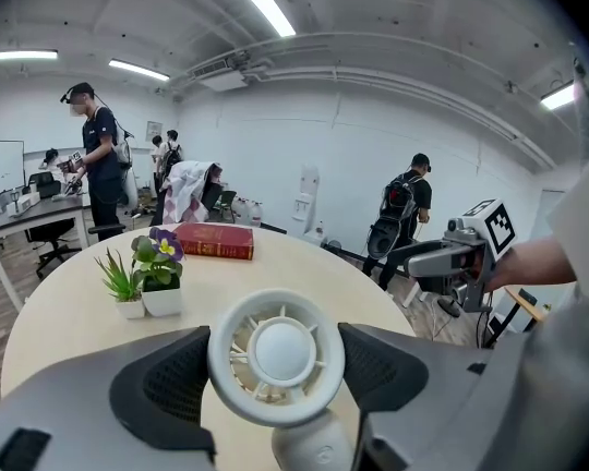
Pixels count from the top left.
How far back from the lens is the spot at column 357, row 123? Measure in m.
2.375 metres

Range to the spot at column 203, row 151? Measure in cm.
339.4 centimetres

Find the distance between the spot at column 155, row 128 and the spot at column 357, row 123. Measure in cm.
486.7 centimetres

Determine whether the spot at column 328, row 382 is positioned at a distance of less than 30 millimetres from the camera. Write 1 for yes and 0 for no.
0

